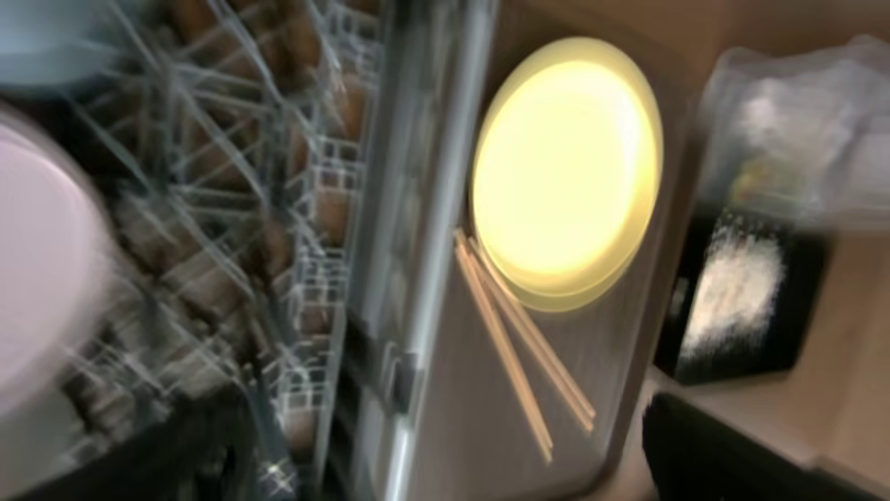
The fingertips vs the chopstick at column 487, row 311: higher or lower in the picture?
Lower

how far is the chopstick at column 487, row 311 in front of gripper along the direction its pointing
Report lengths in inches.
8.6 in

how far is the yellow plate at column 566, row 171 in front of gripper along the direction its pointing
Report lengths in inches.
10.6 in

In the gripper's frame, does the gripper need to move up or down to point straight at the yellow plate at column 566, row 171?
Down

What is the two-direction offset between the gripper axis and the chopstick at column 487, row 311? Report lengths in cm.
3.0 cm right and 12.1 cm down

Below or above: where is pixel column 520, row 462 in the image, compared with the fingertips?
Below

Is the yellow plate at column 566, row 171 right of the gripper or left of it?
Right

